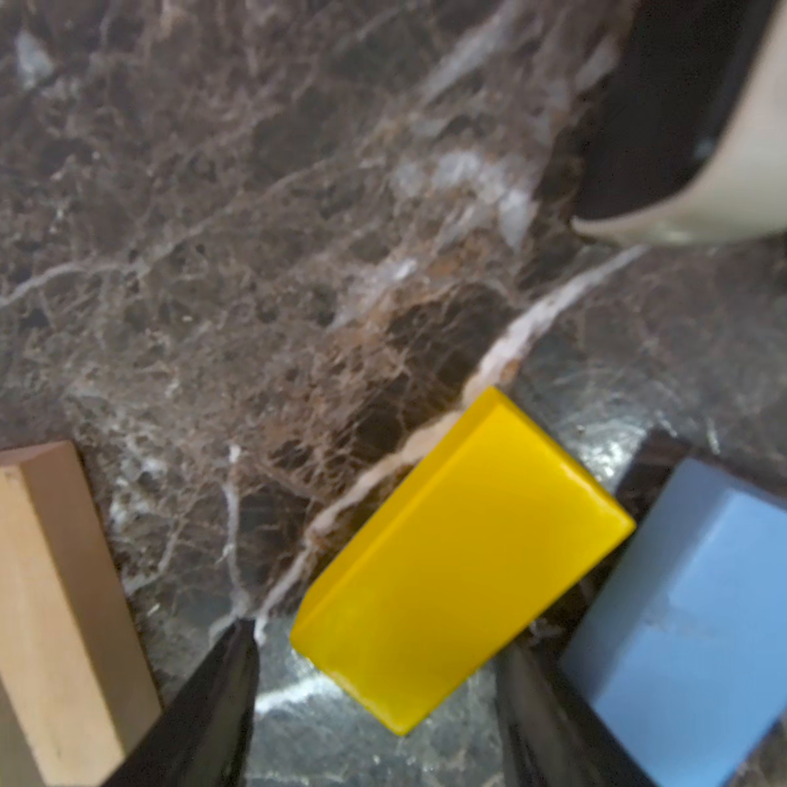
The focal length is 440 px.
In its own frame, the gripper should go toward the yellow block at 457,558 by 1.4 centimetres to the right and 2.9 centimetres up.
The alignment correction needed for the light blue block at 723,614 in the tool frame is 5.8 centimetres to the right and 2.4 centimetres up.
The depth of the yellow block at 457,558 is 7.8 centimetres.
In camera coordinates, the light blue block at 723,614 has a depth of 7.4 centimetres.
